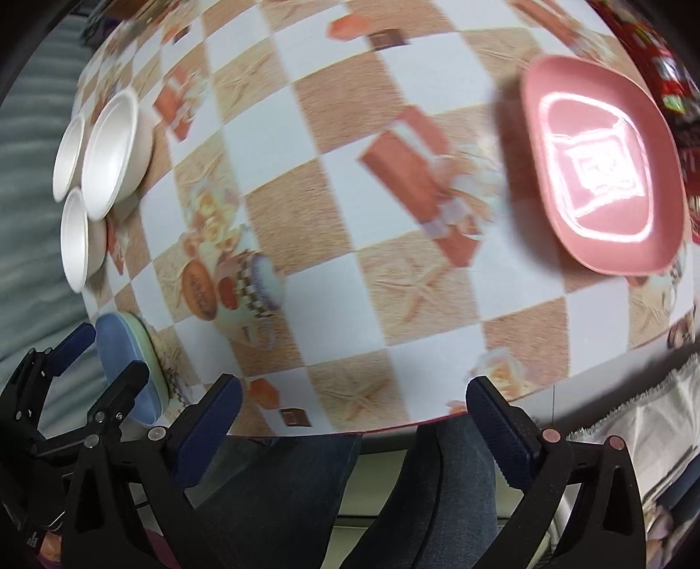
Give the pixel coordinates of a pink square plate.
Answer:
(600,161)

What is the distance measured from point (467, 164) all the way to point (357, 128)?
0.247 ft

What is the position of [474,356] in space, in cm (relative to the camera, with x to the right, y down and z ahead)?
(8.7, 4.3, 17.3)

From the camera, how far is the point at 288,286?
19.4 centimetres

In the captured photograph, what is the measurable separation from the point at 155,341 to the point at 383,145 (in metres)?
0.309

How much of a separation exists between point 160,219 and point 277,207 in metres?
0.141

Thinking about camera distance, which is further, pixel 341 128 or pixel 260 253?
pixel 260 253

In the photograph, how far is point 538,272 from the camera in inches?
5.76

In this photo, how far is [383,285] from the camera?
0.176m

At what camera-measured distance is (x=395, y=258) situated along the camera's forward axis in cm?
17.0

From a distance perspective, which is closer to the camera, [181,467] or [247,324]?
[181,467]

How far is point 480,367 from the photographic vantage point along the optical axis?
173mm

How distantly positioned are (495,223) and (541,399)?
2.496 feet

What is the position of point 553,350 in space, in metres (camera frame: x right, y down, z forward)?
(0.150, 0.041, 0.155)

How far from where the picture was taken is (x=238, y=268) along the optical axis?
0.201 m

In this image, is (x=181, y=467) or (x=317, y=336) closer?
(x=181, y=467)

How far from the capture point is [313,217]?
0.581 ft

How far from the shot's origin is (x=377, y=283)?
0.177 metres
